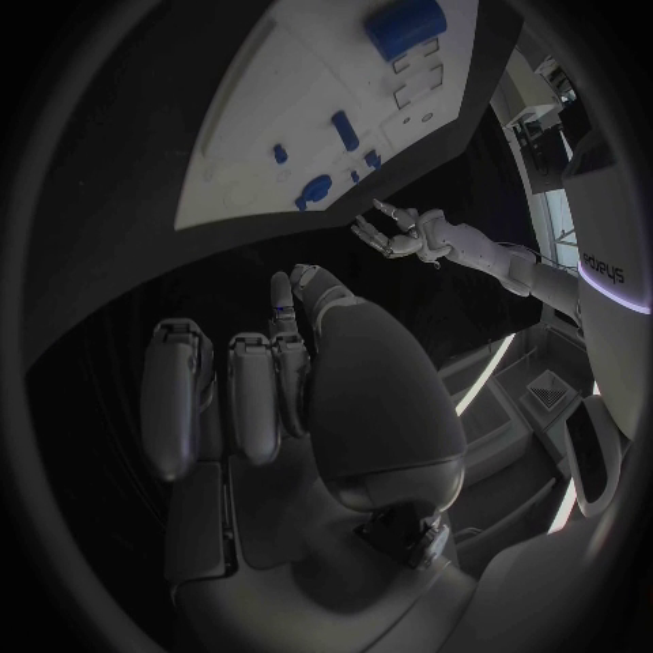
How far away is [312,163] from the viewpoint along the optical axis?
0.737 feet

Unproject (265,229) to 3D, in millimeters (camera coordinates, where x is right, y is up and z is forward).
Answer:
(-124, 172, 375)

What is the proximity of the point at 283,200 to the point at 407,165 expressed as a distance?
38.4 cm

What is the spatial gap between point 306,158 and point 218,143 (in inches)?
5.10

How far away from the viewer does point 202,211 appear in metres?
0.184

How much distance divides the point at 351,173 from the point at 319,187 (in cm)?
7.3

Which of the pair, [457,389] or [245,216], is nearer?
[245,216]

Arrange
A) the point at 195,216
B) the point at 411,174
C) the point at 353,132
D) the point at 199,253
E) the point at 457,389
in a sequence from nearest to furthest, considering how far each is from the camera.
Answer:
1. the point at 353,132
2. the point at 195,216
3. the point at 199,253
4. the point at 411,174
5. the point at 457,389

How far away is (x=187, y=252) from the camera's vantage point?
0.243 m

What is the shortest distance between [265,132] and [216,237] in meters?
0.198

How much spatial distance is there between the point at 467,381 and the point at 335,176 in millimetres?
2675

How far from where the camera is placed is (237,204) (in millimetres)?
222

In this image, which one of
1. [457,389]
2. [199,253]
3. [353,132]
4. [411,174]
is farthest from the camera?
[457,389]

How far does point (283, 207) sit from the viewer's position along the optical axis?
0.320 m

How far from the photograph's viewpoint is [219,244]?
0.980 feet

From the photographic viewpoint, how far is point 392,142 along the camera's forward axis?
0.256 m

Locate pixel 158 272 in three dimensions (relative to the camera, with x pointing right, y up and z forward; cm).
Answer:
(-26.6, 6.9, 22.4)

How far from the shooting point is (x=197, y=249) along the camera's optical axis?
262 millimetres

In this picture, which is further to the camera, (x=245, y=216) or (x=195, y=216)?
(x=245, y=216)

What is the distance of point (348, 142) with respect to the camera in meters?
0.151

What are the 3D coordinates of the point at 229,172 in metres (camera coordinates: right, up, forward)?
(-0.100, 0.133, 0.157)

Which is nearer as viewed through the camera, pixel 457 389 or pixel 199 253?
pixel 199 253

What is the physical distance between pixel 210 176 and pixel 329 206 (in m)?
0.375
